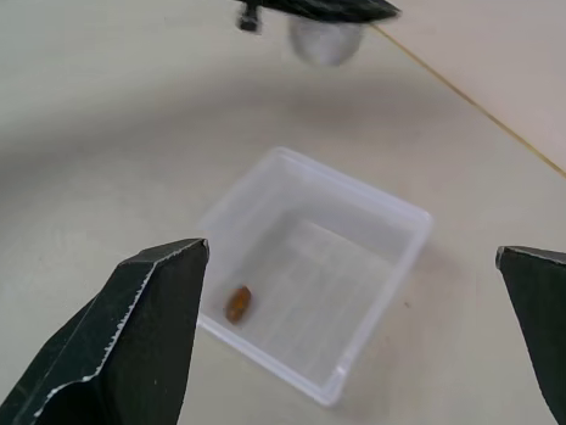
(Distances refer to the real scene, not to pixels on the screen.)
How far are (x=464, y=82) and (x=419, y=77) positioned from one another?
1.40 inches

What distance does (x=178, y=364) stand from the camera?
8.6cm

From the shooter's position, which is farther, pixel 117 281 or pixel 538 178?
pixel 538 178

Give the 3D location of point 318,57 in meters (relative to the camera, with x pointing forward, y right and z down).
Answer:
(0.302, 0.023, -0.098)

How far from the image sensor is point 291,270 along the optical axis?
0.890 feet

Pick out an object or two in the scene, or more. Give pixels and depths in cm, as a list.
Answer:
- box (317, 270): 27.1 cm

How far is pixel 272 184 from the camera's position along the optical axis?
1.003 ft

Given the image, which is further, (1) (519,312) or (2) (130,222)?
(2) (130,222)

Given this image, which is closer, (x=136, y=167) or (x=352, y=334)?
(x=352, y=334)

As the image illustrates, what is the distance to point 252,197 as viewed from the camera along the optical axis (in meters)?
0.302

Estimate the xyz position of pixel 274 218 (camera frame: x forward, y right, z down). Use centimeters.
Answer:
(29.3, -0.5, 0.4)

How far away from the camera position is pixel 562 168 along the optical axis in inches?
12.17

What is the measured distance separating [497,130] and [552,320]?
285 mm

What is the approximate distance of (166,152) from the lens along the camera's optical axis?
0.329 m

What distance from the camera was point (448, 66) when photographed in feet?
1.257

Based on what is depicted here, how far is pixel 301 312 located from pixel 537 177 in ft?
0.601

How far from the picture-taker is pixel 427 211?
29.0 centimetres

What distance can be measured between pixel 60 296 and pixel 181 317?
0.206 metres
